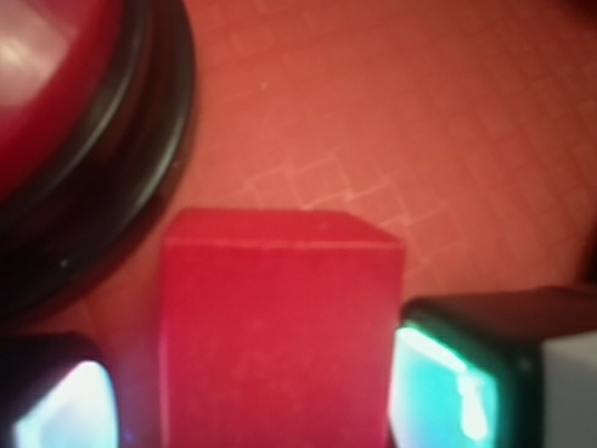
Measured in 3D, the distance from pixel 557,155 to pixel 371,33 is 5.6 centimeters.
Pixel 122,283 is at a depth of 7.7 centimeters.
The estimated depth of pixel 516,72 from the camera is 10.5 centimeters.
The camera is separated from pixel 529,23 by 10.9 centimeters.
From the lens, pixel 418,236 is about 9.0 centimeters away.
From where the picture was taken, pixel 557,155 is about 10.3 centimeters away.
Straight-line distance, pixel 266,43 to pixel 529,23: 7.4 centimeters.
